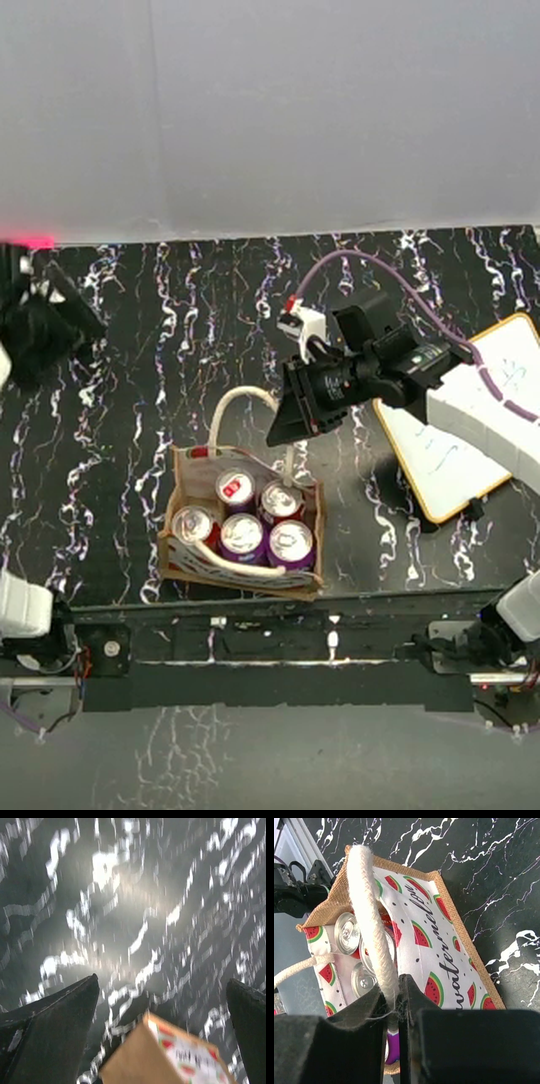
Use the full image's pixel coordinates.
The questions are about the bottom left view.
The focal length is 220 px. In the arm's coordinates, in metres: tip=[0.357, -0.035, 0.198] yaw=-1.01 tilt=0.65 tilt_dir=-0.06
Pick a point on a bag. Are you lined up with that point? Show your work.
Bag: at (134, 1062)
Spot straight below the gripper: (111, 924)
Error right in the picture ≈ 0.010 m
Error up in the picture ≈ -0.214 m
Picture right, in the arm's axes = (cos(yaw), sin(yaw)) = (cos(-1.01), sin(-1.01)) = (0.532, -0.847)
Picture up, in the arm's axes = (-sin(yaw), cos(yaw)) = (0.847, 0.532)
Move = error right · picture right + error up · picture up = 0.010 · (0.532, -0.847) + (-0.214) · (0.847, 0.532) = (-0.176, -0.122) m
New position = tip + move = (0.357, -0.035) + (-0.176, -0.122) = (0.181, -0.157) m
Length of the move = √((-0.176)² + (-0.122)²) = 0.214 m
Lined up (within 0.02 m)? 0.214 ≥ 0.02, so no
